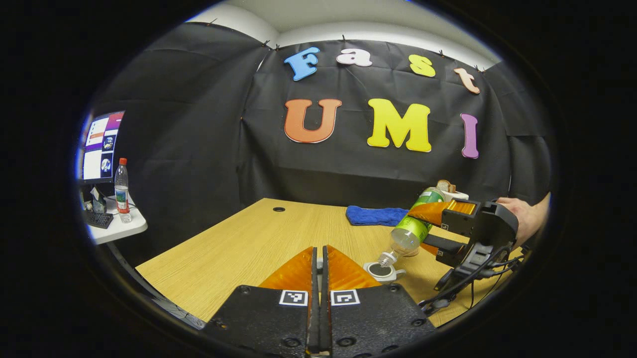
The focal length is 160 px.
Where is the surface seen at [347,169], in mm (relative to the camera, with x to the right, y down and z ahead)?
(134, -74, 747)

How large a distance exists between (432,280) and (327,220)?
439 mm

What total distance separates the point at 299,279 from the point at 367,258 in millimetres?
315

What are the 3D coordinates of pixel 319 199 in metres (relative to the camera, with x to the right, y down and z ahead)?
(-0.001, 0.093, 0.796)

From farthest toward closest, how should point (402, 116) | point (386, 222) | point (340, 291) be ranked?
point (402, 116) → point (386, 222) → point (340, 291)

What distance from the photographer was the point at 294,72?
2.605 ft

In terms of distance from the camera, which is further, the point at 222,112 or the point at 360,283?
the point at 222,112

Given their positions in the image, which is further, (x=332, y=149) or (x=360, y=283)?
(x=332, y=149)

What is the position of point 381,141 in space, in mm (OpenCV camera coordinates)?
(304, -229, 716)

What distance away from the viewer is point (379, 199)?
2.409 feet

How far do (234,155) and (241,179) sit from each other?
160 millimetres

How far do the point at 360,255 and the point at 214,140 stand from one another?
0.839 metres

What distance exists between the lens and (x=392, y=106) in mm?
685

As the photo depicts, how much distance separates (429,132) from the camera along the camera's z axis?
2.106ft

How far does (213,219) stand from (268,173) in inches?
16.69

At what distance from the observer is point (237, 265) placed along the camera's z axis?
0.255 meters

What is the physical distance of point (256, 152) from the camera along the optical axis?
2.734 ft

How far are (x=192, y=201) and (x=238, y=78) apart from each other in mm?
838

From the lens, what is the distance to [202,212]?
0.629m

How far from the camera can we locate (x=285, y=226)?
0.498 metres

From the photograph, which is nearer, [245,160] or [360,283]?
[360,283]

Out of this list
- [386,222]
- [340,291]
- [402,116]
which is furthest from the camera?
[402,116]

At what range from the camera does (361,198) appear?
75.2 centimetres
